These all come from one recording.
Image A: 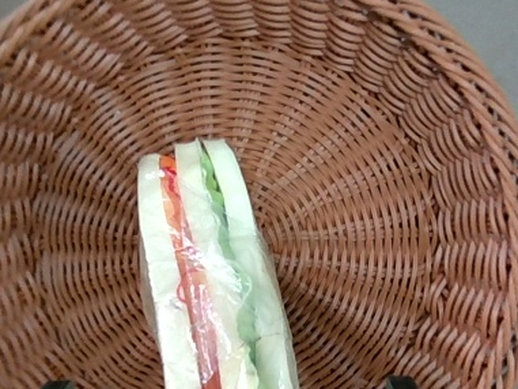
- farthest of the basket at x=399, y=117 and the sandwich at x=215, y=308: basket
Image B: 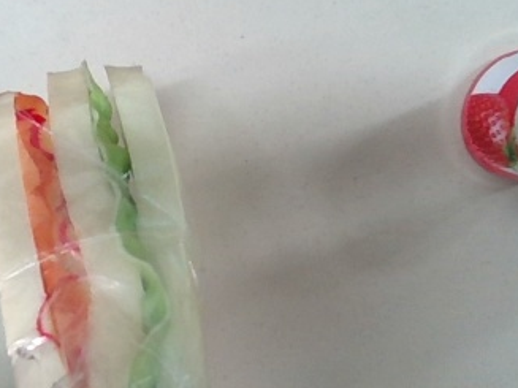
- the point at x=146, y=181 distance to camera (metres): 0.151
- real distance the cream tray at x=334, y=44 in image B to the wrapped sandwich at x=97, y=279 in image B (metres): 0.146
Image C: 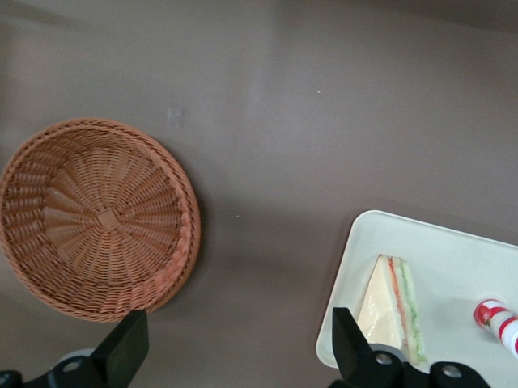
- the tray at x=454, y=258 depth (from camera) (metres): 0.485
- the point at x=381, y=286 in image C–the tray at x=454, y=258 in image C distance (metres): 0.133
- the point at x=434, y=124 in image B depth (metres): 0.251
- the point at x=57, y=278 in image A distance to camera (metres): 0.290
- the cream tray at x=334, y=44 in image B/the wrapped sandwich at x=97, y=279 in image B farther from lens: cream tray
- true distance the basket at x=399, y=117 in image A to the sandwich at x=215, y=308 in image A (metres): 0.142
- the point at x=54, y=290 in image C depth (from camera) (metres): 0.467
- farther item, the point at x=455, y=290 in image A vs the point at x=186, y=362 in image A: point at x=455, y=290 in image A
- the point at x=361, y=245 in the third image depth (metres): 0.487
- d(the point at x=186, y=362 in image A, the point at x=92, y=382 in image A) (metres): 0.128
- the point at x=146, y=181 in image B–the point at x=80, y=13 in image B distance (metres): 0.100
